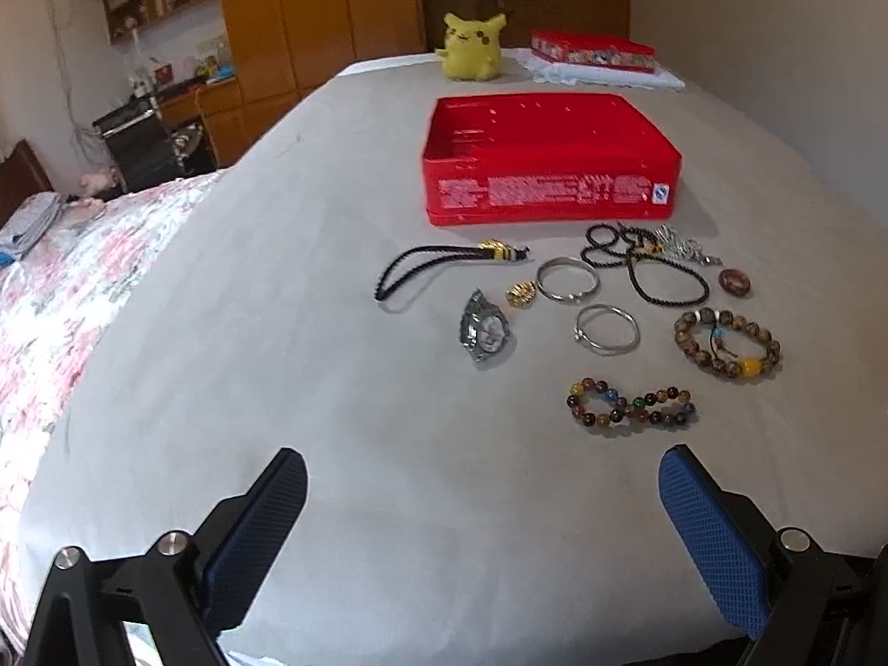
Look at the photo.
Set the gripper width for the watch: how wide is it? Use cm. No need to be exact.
4 centimeters.
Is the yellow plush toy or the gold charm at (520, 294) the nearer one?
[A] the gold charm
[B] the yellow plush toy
A
